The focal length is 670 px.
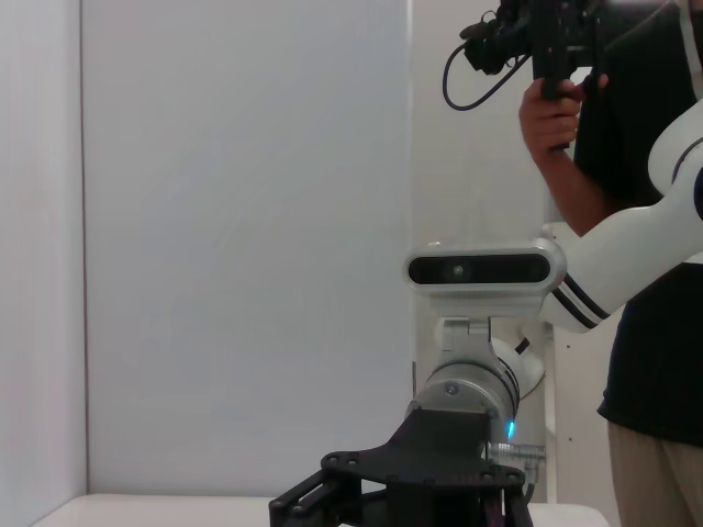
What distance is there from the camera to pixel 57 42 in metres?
0.717

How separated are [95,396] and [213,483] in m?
0.172

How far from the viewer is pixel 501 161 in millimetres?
1392

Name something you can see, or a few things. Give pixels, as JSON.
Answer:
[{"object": "person", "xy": [650, 362]}]

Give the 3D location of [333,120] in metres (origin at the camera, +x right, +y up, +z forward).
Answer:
(-0.012, 0.167, 0.762)

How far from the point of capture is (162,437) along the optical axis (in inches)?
31.22

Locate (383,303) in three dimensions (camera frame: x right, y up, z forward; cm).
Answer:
(4.6, -4.3, 76.9)

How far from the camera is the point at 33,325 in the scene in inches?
26.48

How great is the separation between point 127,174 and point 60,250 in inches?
4.66

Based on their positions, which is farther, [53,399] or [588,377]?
[588,377]

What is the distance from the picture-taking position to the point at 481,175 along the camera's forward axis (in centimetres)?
139.6

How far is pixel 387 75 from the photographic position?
752 millimetres

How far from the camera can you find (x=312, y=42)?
2.480ft

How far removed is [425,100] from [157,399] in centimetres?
87.5

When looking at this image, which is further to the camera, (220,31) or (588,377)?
(588,377)

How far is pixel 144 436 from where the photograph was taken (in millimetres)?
794

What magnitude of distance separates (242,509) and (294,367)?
0.545 ft
